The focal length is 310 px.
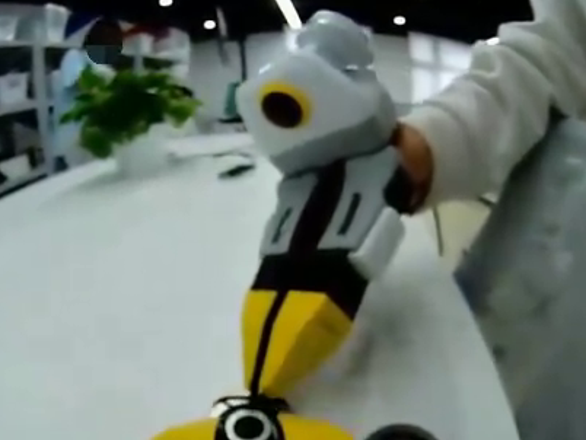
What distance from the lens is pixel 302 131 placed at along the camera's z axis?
161 mm

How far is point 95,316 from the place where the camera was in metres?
0.195

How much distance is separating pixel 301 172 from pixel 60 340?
0.680ft

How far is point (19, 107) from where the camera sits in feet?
4.680

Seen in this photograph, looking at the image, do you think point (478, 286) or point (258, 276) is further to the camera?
point (478, 286)

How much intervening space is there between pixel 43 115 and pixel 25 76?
0.363m

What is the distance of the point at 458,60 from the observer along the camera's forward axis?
421.3cm

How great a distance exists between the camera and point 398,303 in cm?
22.9

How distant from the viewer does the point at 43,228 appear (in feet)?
1.304

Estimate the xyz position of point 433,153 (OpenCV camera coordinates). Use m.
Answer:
(0.096, -0.048, 0.193)

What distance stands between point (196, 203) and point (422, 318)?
0.372m

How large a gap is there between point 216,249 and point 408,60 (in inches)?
209.99

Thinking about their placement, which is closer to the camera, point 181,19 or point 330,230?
point 330,230

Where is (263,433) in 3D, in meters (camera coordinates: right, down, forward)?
(-0.009, 0.081, 0.099)

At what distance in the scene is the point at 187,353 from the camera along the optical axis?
0.170m

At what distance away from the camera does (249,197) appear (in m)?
0.492

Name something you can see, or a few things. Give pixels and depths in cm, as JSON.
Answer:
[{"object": "small silver metal wheel", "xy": [249, 427], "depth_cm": 10.1}]

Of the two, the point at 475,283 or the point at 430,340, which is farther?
the point at 475,283
